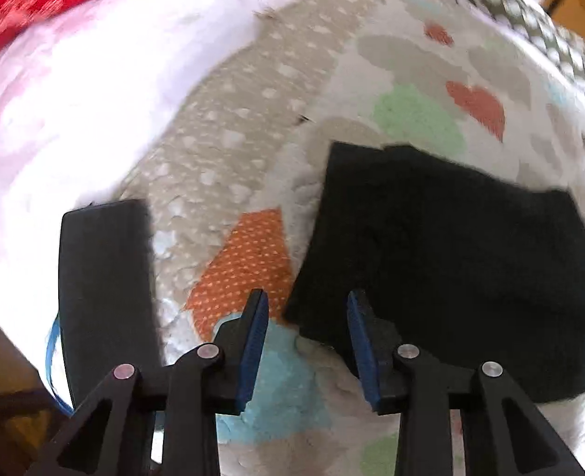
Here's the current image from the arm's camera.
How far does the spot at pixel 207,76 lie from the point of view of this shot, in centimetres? About 22.8 centimetres
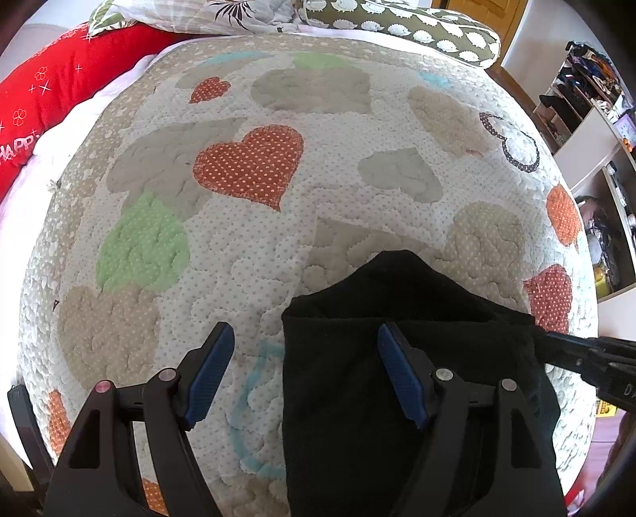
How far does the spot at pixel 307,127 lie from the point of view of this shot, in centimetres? About 19.4 centimetres
